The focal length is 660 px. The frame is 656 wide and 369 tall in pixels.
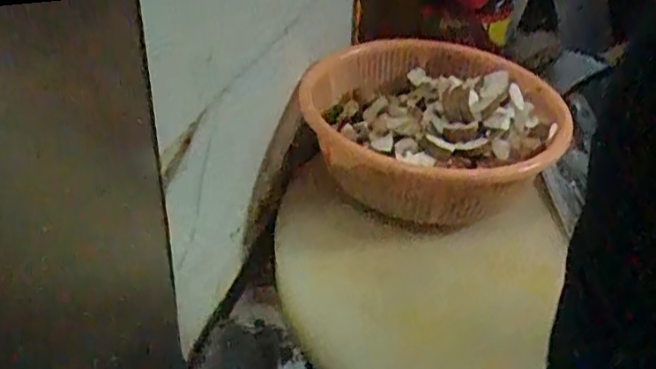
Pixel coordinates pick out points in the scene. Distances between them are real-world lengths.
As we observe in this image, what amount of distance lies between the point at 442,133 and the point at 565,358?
214mm

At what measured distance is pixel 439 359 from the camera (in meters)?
0.557

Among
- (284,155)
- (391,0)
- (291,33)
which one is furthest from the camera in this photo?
(391,0)

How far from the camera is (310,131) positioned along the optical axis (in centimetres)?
64.2

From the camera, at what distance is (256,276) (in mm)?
593

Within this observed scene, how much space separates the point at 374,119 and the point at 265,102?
11.3 centimetres

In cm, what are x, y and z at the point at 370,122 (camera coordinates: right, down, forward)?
(3.9, -5.7, 60.5)

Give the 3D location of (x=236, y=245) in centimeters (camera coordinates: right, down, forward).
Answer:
(-7.7, 5.2, 55.8)

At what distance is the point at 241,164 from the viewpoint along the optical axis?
53.4 cm

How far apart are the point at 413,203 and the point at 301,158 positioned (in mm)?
148

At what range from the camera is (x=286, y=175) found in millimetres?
649

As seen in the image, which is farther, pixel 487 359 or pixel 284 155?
pixel 284 155

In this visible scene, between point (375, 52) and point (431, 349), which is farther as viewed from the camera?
point (375, 52)

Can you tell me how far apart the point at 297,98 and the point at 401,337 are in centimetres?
23.1

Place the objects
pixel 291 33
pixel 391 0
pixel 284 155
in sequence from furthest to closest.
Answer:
pixel 391 0 → pixel 284 155 → pixel 291 33

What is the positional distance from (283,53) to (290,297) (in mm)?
201

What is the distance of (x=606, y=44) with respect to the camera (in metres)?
0.889

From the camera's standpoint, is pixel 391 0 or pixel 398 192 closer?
pixel 398 192

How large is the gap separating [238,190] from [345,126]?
0.132m

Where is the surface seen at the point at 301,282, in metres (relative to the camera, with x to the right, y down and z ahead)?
(-0.022, 0.081, 0.551)

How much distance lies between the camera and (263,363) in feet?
1.783

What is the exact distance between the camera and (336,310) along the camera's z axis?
55.7cm

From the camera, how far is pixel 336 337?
0.555 m
